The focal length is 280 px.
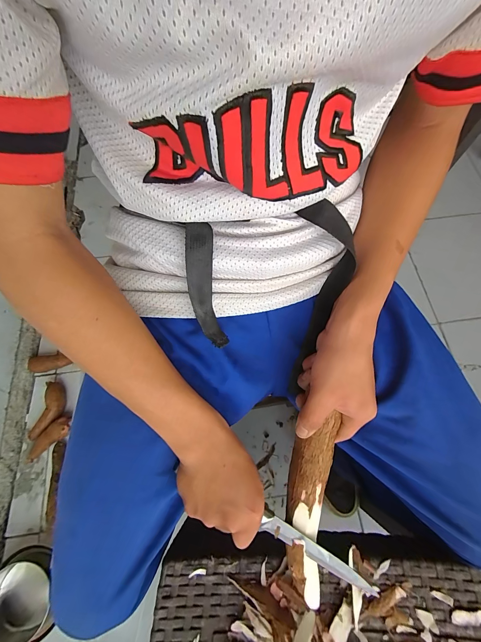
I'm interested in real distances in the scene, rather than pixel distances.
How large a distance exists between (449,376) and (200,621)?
0.36m

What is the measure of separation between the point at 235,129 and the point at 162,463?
0.990 ft

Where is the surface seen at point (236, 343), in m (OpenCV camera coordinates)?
(-0.004, 0.023, 0.291)

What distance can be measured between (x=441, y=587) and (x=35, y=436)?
89.0 centimetres

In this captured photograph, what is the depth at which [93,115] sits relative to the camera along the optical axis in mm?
217

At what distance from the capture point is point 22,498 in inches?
27.84

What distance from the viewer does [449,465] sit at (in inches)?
10.77

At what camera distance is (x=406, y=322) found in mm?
291

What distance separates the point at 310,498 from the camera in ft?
0.91

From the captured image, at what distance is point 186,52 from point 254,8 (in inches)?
1.33

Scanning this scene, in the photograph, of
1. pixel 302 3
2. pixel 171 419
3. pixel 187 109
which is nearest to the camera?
pixel 302 3

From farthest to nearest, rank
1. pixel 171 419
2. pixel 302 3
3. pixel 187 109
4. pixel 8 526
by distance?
pixel 8 526 > pixel 171 419 > pixel 187 109 > pixel 302 3

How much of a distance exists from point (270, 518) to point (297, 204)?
298mm

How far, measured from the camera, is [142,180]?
219mm

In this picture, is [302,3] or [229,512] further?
[229,512]

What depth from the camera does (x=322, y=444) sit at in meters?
0.28

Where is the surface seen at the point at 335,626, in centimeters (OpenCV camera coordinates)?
(9.7, 31.2, 28.3)

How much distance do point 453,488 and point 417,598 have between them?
0.445 feet

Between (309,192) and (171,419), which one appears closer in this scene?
(309,192)

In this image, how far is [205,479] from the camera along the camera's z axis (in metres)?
0.26

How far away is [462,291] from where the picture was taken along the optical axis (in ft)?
3.76

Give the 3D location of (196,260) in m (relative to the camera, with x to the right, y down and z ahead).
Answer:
(-0.038, -0.053, 0.242)
